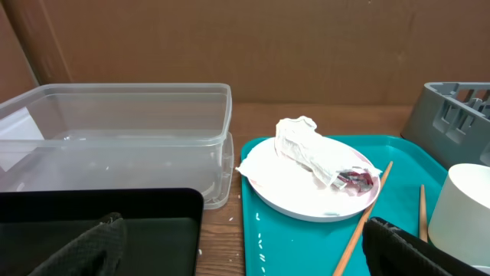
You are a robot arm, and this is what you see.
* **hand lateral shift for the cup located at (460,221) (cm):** right by 20
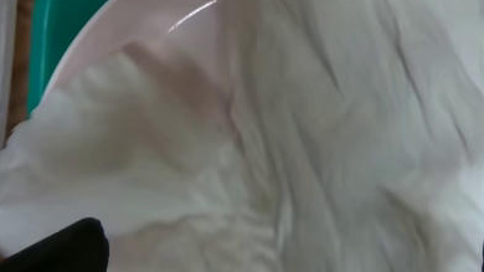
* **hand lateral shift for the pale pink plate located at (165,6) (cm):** left by 4
